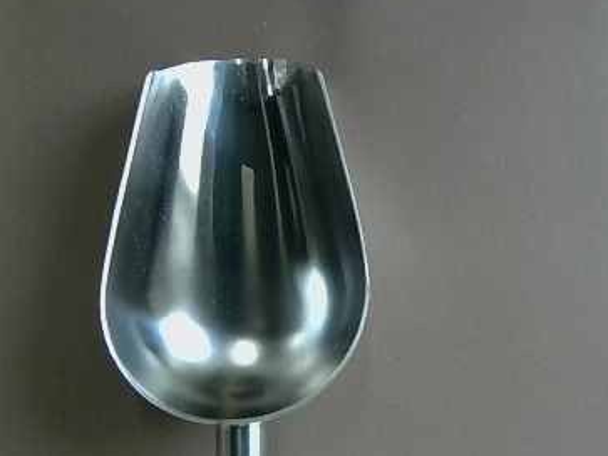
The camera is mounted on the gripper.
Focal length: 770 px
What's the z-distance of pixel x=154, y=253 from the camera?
30.4 cm
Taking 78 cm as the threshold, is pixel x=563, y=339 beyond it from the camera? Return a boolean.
False
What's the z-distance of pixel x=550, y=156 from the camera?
31.9 cm
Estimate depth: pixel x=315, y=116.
30.8 cm
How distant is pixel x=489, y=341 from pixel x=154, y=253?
14.0 cm
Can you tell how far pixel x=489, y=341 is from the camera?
31.7 cm
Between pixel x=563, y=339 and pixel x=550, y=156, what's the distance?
7.7 cm
